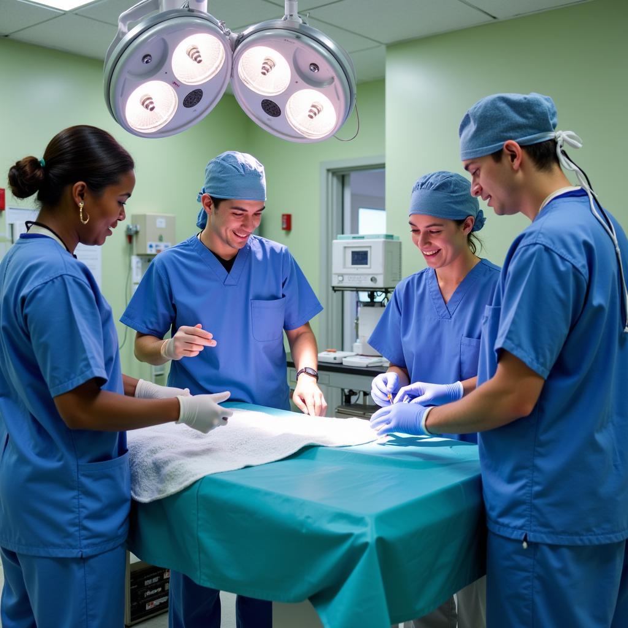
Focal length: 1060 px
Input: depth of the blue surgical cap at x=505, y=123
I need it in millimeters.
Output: 2440 mm
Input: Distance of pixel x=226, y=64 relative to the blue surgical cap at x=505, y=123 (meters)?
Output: 0.784 m
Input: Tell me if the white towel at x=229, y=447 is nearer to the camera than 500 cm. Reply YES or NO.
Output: YES
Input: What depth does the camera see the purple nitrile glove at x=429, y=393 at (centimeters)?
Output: 294.4 cm
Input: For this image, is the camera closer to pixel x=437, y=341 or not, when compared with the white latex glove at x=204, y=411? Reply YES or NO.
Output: NO
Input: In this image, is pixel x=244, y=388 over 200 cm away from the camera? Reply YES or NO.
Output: YES
